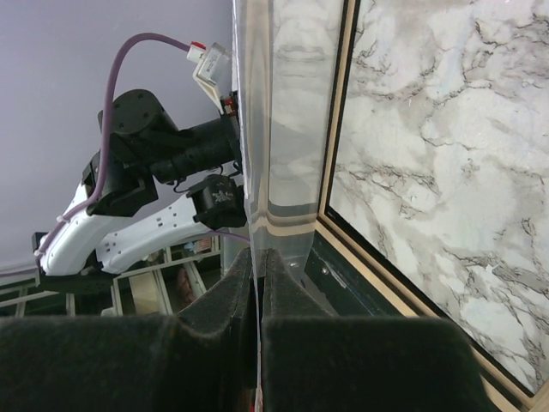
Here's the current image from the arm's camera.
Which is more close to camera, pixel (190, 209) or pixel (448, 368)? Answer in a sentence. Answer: Pixel (448, 368) is closest.
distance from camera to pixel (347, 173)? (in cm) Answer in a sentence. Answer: The camera is 42.7 cm from pixel (347, 173).
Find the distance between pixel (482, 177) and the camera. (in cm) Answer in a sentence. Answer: Its depth is about 27.1 cm.
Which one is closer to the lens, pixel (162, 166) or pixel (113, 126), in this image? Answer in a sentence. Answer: It looks like pixel (113, 126) is nearer.
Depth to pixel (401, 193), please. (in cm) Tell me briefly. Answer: About 35.3 cm.
